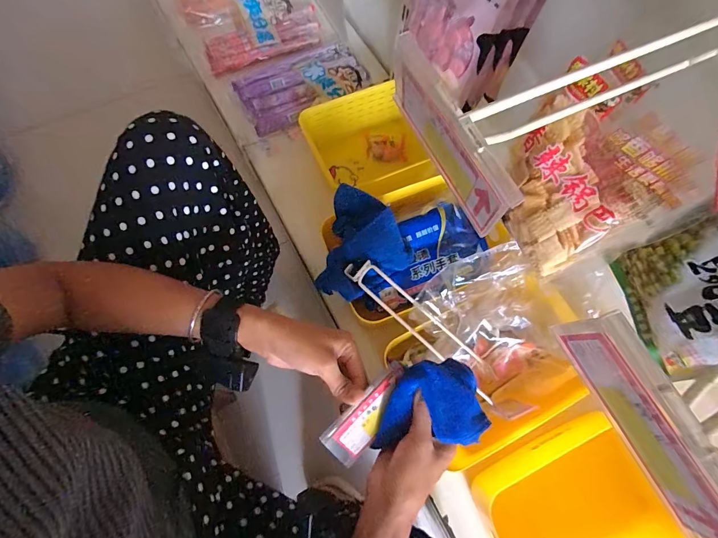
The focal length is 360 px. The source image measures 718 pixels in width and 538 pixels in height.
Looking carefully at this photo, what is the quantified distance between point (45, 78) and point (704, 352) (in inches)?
73.53

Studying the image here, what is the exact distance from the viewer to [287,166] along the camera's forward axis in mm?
770

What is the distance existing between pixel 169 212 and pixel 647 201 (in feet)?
1.486

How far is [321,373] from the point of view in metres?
0.336

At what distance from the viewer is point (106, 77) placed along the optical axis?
131.1 cm

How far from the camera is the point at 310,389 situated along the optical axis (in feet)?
2.167

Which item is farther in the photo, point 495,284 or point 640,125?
point 495,284

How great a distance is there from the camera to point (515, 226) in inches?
16.43

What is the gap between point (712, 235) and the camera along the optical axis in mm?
314

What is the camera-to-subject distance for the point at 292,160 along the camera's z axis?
0.769 m

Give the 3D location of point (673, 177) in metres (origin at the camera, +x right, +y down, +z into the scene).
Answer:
(0.240, -0.070, 0.273)

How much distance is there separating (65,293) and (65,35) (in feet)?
4.599

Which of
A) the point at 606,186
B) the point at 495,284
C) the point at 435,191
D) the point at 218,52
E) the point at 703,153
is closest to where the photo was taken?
the point at 703,153

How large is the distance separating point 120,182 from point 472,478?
64.3 centimetres

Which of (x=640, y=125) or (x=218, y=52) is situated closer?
(x=640, y=125)

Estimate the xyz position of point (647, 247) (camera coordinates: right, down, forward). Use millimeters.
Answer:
(304, -23, 377)

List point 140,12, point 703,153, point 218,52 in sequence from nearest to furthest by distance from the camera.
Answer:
point 703,153
point 218,52
point 140,12

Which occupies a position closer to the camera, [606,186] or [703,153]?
[703,153]

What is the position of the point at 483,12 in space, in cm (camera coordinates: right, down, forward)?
(14.6, -30.0, 41.8)

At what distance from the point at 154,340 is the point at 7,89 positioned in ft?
4.782

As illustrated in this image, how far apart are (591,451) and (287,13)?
1.195 metres

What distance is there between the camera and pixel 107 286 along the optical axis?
34.0cm

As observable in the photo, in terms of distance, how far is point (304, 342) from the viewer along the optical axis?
13.42 inches
